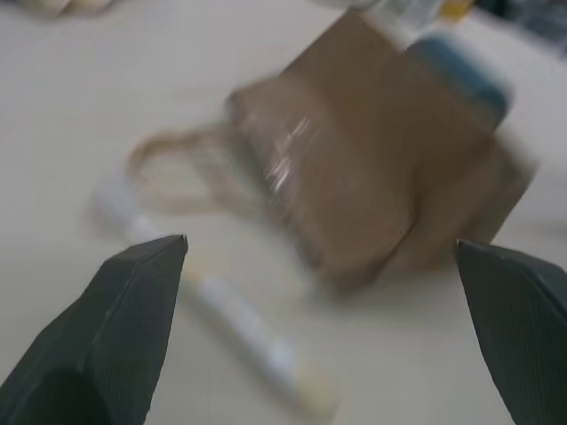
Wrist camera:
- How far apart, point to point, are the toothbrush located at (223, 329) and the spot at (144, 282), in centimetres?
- They're about 11.7 cm apart.
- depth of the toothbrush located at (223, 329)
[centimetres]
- Around 18.4 cm.
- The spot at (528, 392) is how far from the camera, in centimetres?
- Looks like 6.9 cm.
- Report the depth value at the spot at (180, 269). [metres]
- 0.098 m or so.
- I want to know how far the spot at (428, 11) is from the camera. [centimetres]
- It's about 67.6 cm away.
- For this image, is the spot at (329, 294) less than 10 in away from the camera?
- Yes.
